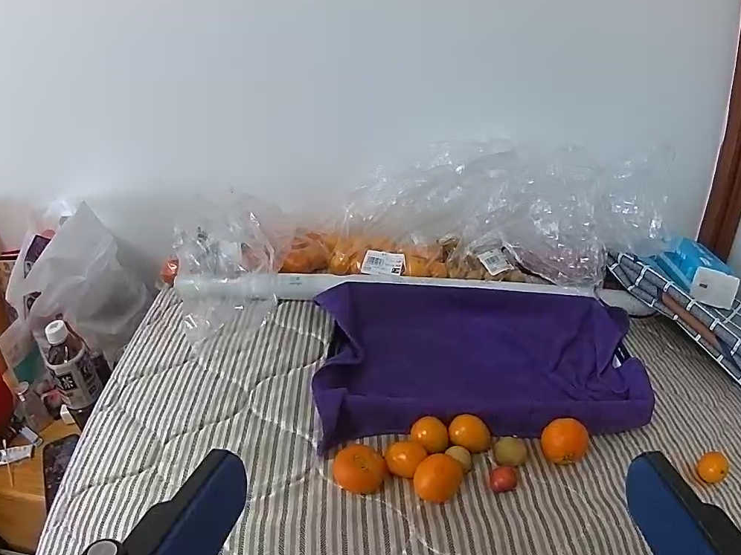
**After trading the spots of the big orange at (438,476) and the orange fruit at (566,439), which way would the orange fruit at (566,439) have moved in the picture, left or right?**
left

**Suppose the lens faces north horizontally: is the orange fruit at (566,439) more to the east or west of the image centre?**
east

